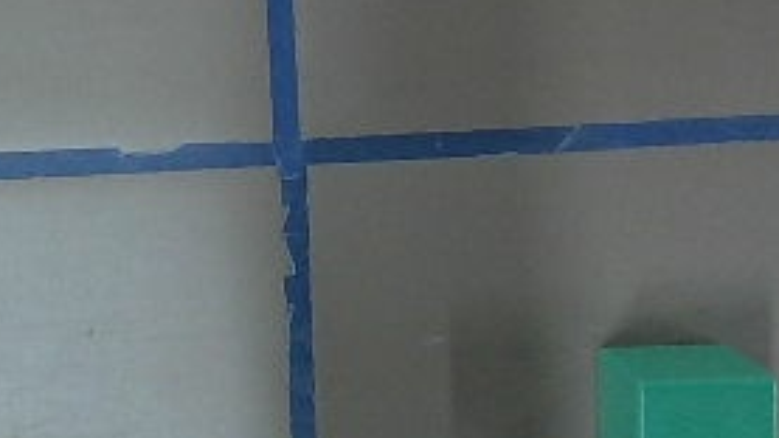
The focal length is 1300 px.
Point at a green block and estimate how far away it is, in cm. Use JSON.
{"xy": [690, 416], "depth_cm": 44.7}
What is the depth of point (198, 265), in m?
0.49
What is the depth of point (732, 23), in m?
0.48
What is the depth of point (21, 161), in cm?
48.7
